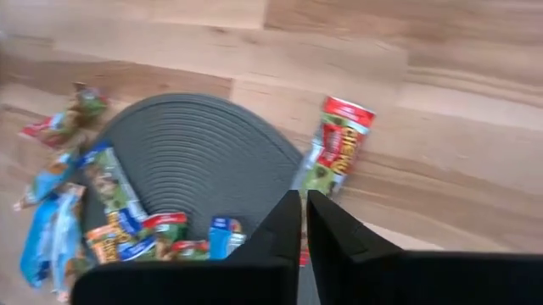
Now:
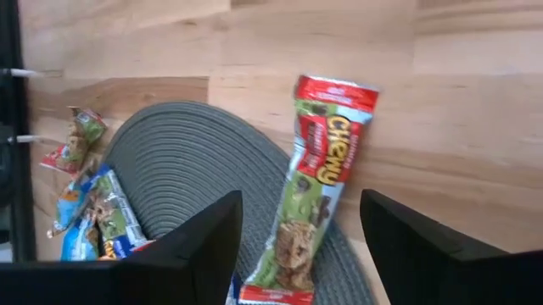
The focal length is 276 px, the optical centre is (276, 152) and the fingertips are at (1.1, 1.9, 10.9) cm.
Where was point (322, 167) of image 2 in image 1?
[335, 161]
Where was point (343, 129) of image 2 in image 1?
[352, 136]
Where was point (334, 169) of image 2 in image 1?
[344, 164]
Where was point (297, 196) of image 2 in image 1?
[315, 180]
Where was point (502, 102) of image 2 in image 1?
[449, 133]
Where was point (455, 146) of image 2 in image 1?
[418, 155]
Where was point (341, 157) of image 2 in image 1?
[350, 155]
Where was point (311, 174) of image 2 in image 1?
[328, 165]
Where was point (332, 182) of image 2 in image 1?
[341, 172]
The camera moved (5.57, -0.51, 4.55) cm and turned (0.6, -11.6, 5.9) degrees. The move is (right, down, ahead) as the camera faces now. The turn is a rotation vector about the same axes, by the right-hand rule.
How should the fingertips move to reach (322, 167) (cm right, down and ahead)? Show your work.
In image 1: (335, 161)
Lens distortion: small
Corrected for the turn = (335, 161) rotated by (-0.6, 11.6, -5.9) degrees = (398, 155)
Disparity in x = 398 - 322 = 76 px
Pixels from centre = 398 - 276 = 122 px
Depth = (focal length * move right - pixels from centre * move ahead) / disparity = (276 * 5.57 - 122 * 4.55) / 76 = (1537.32 - 555.1) / 76 = 982.22 / 76 = 12.9 cm
Right of the camera = (x - centre x) * depth / focal length = (322 - 276) * 12.9 / 276 = 2.1 cm
Down from the camera = (y - centre y) * depth / focal length = (167 - 152) * 12.9 / 276 = 0.7 cm
From the fingertips = (right, down, depth) - fingertips = (2.1, 0.7, 12.9) - (1.1, 1.9, 10.9) = (1.0, -1.2, 2.0) cm
Between the fingers? no
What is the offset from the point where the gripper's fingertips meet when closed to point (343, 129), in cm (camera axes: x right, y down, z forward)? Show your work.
In image 1: (352, 136)
Lens distortion: small
Corrected for the turn = (352, 136) rotated by (-0.6, 11.6, -5.9) degrees = (414, 126)
Disparity in x = 414 - 343 = 71 px
Pixels from centre = 414 - 276 = 138 px
Depth = (focal length * move right - pixels from centre * move ahead) / disparity = (276 * 5.57 - 138 * 4.55) / 71 = (1537.32 - 627.9) / 71 = 909.42 / 71 = 12.8 cm
Right of the camera = (x - centre x) * depth / focal length = (343 - 276) * 12.8 / 276 = 3.1 cm
Down from the camera = (y - centre y) * depth / focal length = (129 - 152) * 12.8 / 276 = -1.1 cm
From the fingertips = (right, down, depth) - fingertips = (3.1, -1.1, 12.8) - (1.1, 1.9, 10.9) = (2.0, -3.0, 1.9) cm
Between the fingers? no
